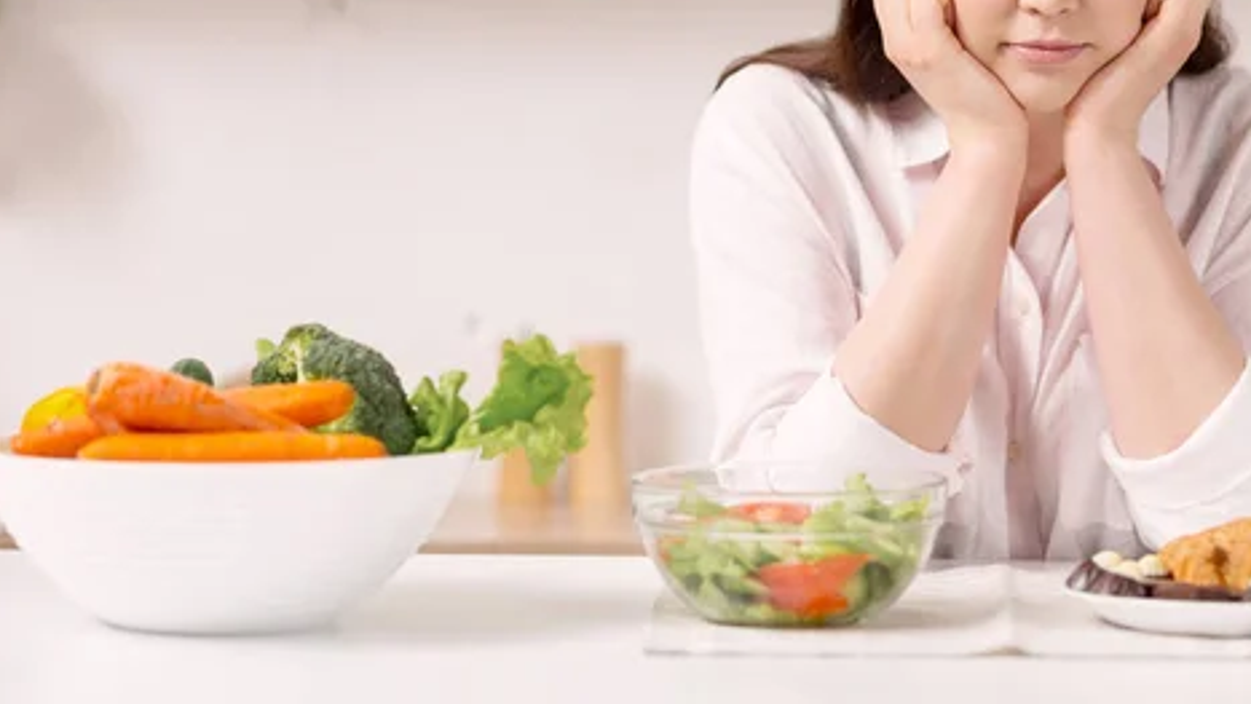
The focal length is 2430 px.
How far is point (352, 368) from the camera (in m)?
1.22
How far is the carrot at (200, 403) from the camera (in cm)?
113.8
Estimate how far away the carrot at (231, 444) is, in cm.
113.9
